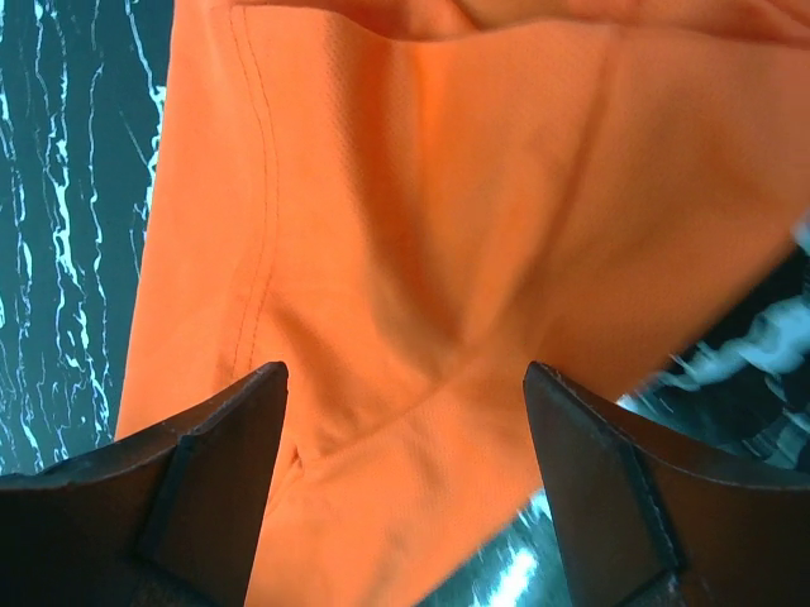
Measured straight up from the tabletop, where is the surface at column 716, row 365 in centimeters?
0.0

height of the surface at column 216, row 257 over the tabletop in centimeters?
1.5

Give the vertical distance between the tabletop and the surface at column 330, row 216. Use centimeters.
2.0

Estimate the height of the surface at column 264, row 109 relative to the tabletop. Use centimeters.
2.1

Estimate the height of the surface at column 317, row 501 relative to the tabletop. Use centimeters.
1.9

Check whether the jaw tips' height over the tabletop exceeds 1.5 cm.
yes

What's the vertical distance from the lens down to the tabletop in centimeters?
15.1

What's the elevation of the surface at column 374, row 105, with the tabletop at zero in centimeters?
1.7

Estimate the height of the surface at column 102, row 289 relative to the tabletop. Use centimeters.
0.0

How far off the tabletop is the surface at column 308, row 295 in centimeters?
1.8

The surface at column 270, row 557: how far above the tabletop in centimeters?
2.1

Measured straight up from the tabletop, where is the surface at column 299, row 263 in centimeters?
1.8

